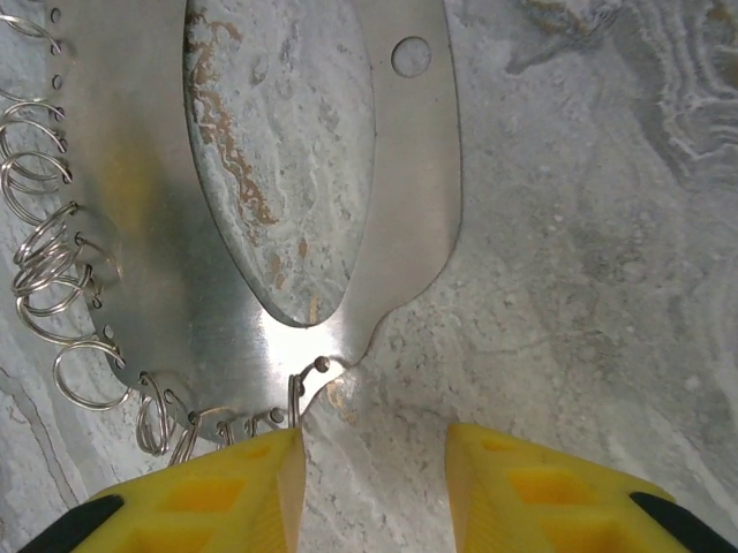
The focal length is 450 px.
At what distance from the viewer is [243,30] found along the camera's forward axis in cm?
11.7

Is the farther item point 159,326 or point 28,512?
point 28,512

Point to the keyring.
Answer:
(59, 265)

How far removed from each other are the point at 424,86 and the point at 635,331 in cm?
6.9

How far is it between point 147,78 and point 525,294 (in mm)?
119

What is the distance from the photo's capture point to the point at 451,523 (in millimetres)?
105

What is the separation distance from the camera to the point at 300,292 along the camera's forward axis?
0.115 meters

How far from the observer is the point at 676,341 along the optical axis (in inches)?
3.45

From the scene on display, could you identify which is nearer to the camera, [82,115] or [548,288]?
[548,288]

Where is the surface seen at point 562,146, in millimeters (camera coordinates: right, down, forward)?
(40, -27, 93)

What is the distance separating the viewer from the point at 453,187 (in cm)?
10.1

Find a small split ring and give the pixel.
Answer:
[296, 399]

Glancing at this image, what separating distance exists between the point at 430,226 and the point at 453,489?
55mm

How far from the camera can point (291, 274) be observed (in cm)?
11.5

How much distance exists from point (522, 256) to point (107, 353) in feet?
0.407

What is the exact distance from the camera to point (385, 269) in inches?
4.21

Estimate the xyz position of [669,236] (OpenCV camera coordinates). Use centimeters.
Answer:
(5.8, -0.8, 8.7)

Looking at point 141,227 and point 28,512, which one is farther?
point 28,512

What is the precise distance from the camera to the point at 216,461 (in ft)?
0.247
